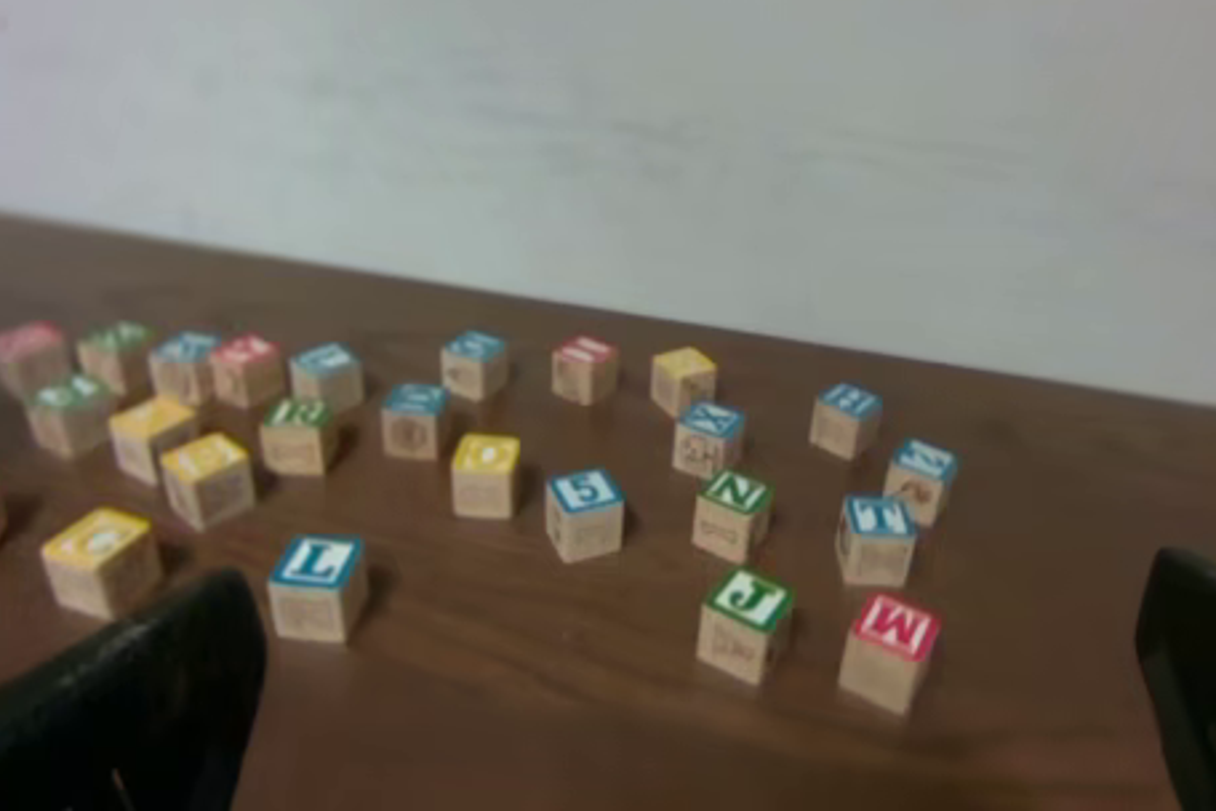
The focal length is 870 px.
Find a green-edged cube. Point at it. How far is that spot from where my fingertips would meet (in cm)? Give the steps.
Where the fingertips would meet: pixel (680, 644), depth ≈ 9.5 cm
Green-edged cube: pixel (748, 609), depth ≈ 35.8 cm
Ahead = object depth - fingertip depth = 35.8 - 9.5 = 26.3 cm
Right of the fingertips ≈ 2.8 cm
Down from the fingertips ≈ 8.2 cm
Distance = √(ahead² + right² + down²) = √(26.3² + 2.8² + 8.2²) = 27.7 cm
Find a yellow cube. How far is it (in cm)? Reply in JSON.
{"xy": [100, 556], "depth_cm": 35.7}
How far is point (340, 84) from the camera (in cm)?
63.6
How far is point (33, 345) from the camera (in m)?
0.501
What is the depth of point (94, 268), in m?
0.664
